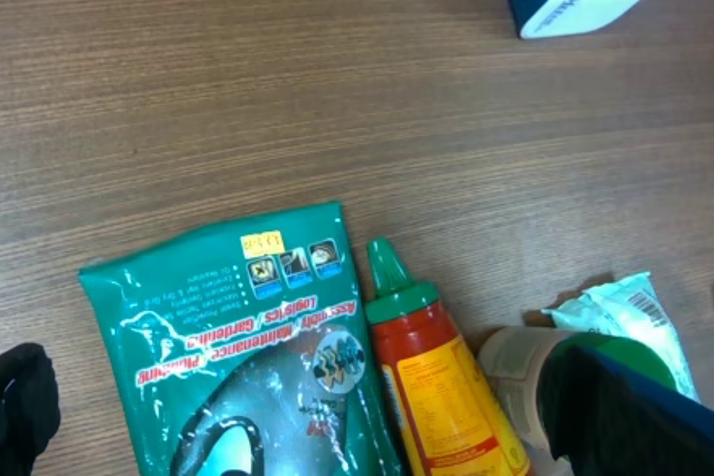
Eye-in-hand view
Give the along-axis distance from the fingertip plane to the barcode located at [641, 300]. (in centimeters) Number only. 21.3
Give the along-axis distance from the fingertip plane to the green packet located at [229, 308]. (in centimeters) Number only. 13.8
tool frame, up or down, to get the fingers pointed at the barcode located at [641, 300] down
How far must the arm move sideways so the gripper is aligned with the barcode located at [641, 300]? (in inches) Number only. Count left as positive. -8.9
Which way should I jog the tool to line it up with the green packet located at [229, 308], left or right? left
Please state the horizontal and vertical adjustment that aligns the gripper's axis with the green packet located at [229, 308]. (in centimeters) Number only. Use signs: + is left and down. (3.9, 9.8)
